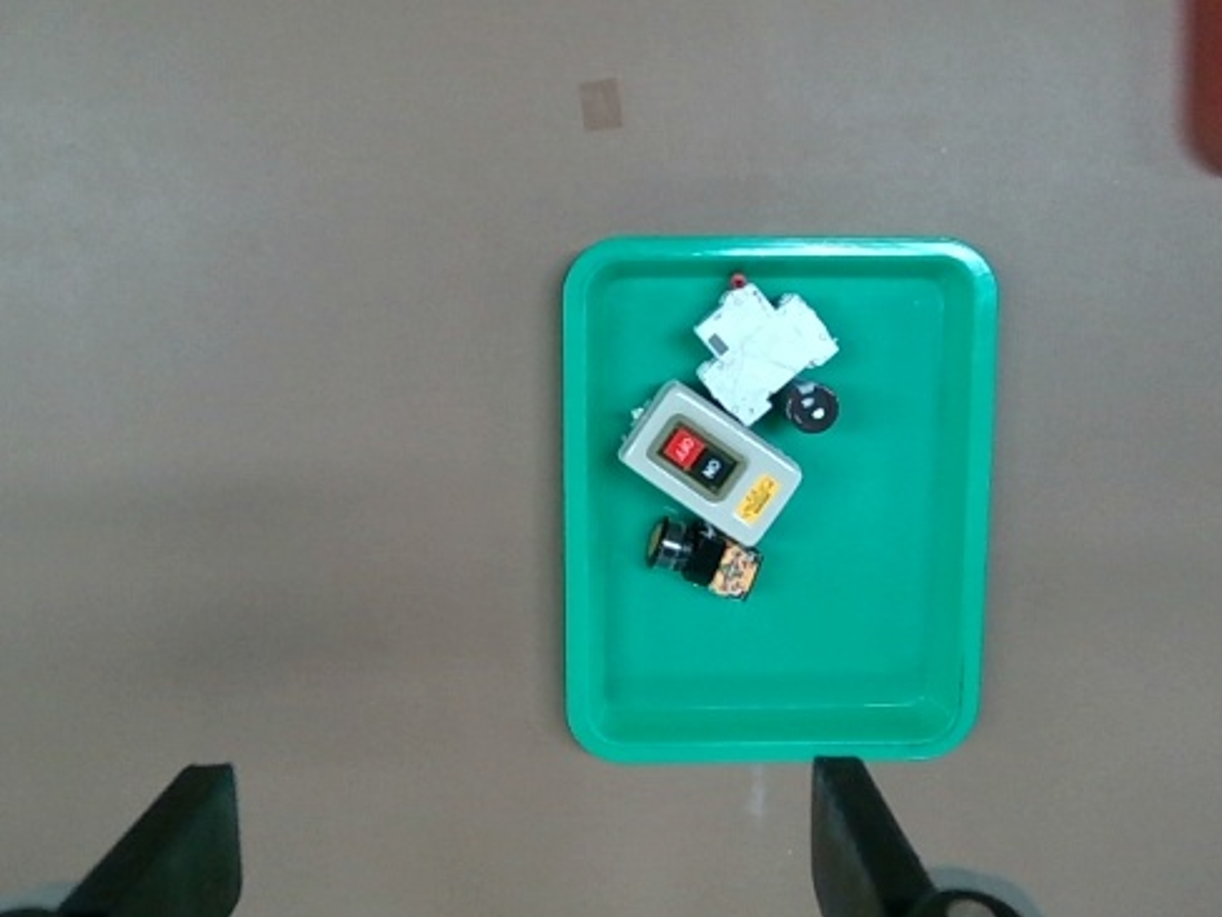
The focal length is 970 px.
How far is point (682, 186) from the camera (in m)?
0.598
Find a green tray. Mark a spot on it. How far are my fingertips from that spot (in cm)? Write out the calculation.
Where the fingertips would meet: at (530, 779), depth: about 16.4 cm
Green tray: at (852, 650), depth: about 63.2 cm
Ahead = object depth - fingertip depth = 63.2 - 16.4 = 46.8 cm
Right of the fingertips: about 18.1 cm
Down from the fingertips: about 9.3 cm
Distance = sqrt(ahead^2 + right^2 + down^2) = sqrt(46.8^2 + 18.1^2 + 9.3^2) = 51.0 cm
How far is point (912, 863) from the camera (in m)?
0.117
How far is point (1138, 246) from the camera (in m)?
0.605
